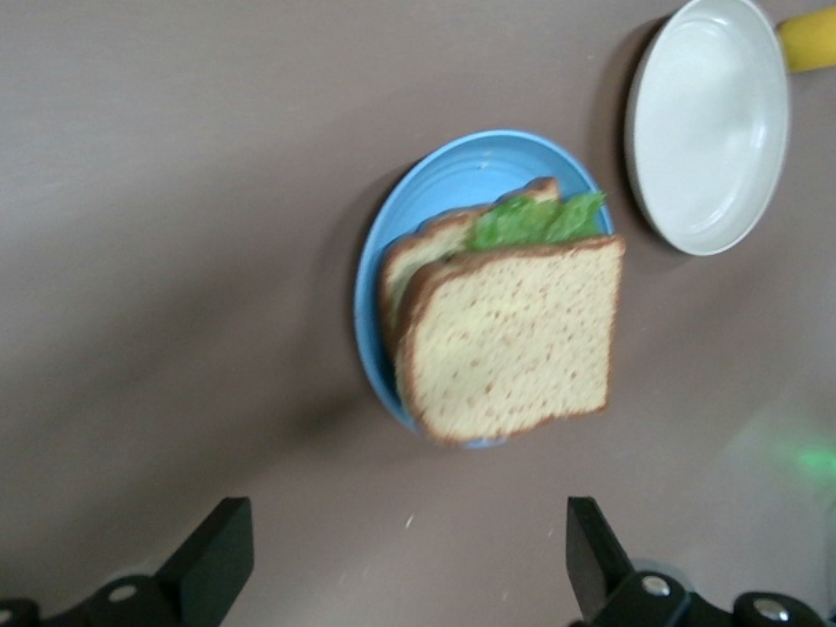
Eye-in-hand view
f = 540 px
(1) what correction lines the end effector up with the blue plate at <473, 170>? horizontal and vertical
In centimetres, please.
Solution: right 2.7 / up 13.2
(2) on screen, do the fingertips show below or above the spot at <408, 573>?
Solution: above
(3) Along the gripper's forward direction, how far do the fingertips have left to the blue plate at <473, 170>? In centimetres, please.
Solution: 18.5
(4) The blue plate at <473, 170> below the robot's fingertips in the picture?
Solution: no
